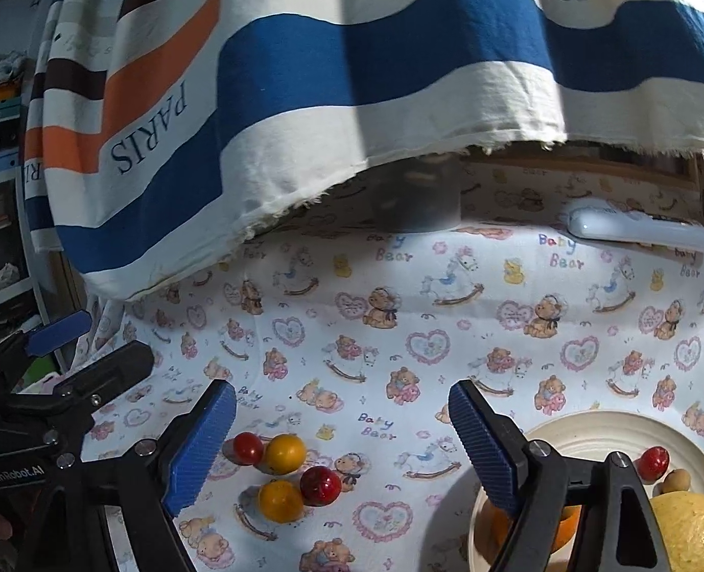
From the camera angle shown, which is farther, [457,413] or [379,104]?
[379,104]

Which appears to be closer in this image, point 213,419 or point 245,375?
point 213,419

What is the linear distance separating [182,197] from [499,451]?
26.6 cm

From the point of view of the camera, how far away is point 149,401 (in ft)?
0.913

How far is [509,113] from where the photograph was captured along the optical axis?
0.425 ft

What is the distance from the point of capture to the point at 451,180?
0.233m

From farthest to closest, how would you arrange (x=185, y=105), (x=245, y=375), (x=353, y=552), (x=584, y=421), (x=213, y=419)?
(x=245, y=375)
(x=185, y=105)
(x=584, y=421)
(x=353, y=552)
(x=213, y=419)

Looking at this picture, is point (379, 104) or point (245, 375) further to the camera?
point (245, 375)

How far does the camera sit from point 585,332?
194 millimetres

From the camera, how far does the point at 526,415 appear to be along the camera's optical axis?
21.2cm

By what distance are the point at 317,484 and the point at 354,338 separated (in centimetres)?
13.1

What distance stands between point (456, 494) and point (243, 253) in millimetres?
269

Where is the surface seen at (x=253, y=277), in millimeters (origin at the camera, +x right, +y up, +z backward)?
(-93, 9, -286)

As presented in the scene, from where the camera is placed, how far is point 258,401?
280 millimetres

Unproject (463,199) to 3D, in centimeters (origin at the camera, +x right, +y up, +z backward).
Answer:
(11.6, 9.0, -30.2)

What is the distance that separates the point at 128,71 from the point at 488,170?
1.306 feet

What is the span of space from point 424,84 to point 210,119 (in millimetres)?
153

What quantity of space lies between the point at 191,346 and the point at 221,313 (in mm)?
74

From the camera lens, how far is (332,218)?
1.127 ft

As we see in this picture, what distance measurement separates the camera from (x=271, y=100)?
13.2 centimetres

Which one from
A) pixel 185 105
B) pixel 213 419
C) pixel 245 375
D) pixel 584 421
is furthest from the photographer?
pixel 245 375

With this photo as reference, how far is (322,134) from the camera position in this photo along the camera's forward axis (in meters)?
0.151

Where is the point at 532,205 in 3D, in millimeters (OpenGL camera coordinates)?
(178, 81, -266)
